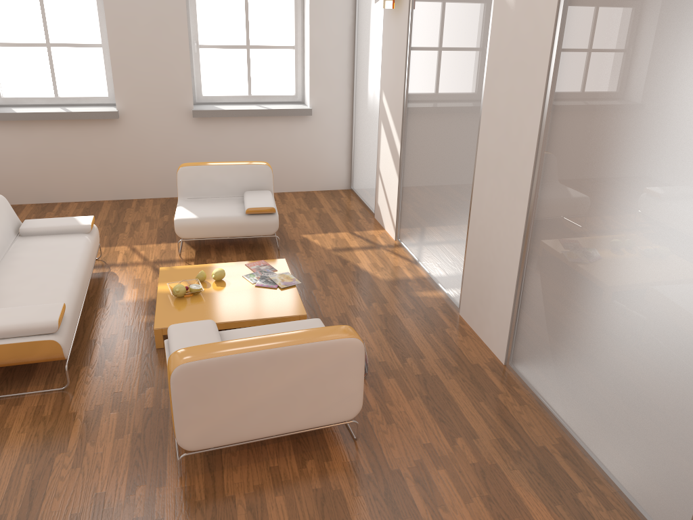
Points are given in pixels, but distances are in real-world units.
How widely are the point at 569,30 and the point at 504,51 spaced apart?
62cm

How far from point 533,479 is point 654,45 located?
79.4 inches

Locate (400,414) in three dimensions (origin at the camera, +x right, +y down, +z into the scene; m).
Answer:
(0.30, 0.86, 3.35)

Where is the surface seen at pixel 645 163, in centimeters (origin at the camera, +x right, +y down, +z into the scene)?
(126, -41, 253)

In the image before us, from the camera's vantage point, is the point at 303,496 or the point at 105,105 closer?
the point at 303,496

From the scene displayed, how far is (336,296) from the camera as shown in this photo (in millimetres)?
4686

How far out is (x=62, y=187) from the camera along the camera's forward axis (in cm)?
664

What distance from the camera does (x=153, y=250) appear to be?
18.0 feet

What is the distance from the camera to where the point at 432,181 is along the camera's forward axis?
15.9 ft

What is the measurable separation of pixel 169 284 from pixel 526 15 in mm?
2948

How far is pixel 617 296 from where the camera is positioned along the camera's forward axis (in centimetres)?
276

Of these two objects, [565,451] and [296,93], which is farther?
[296,93]

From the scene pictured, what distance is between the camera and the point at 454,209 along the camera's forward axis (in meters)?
4.47

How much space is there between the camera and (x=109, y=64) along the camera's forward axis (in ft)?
21.6

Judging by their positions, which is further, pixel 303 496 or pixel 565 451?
pixel 565 451

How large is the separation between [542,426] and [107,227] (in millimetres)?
4554

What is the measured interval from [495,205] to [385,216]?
2351 millimetres

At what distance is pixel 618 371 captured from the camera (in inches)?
110

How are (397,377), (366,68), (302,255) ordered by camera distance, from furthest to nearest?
1. (366,68)
2. (302,255)
3. (397,377)

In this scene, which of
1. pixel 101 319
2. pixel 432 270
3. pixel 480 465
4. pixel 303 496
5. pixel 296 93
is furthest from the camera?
pixel 296 93

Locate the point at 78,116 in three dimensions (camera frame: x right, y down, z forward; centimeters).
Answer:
(-283, -151, 632)

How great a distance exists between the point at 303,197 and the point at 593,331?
4.61 meters

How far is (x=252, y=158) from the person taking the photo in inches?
276
